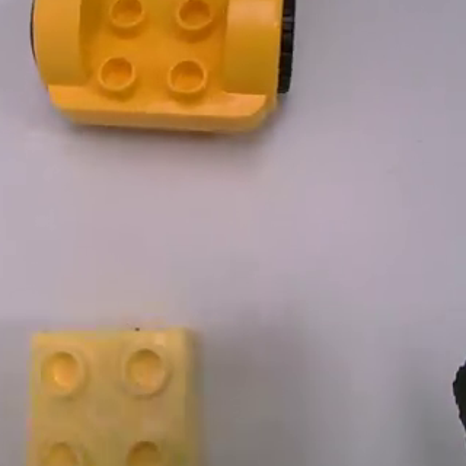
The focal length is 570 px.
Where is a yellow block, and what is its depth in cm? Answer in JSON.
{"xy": [112, 446], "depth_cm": 10.9}
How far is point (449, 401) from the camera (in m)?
0.122
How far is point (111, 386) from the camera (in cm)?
11.3
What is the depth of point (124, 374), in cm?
11.2
